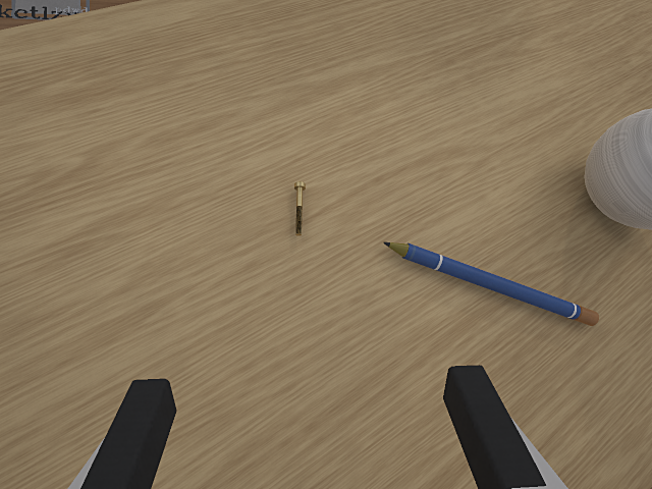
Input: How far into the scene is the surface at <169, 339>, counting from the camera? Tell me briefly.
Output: The surface at <169, 339> sits 16.9 centimeters from the camera.
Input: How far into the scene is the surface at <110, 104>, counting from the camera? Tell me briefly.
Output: The surface at <110, 104> sits 19.7 centimeters from the camera.
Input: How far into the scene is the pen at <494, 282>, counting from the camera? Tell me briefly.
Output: The pen at <494, 282> sits 20.7 centimeters from the camera.
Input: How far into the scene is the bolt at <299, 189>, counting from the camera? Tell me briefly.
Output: The bolt at <299, 189> sits 20.2 centimeters from the camera.
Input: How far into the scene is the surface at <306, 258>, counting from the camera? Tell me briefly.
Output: The surface at <306, 258> sits 19.5 centimeters from the camera.
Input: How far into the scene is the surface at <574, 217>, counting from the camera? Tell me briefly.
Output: The surface at <574, 217> sits 24.4 centimeters from the camera.
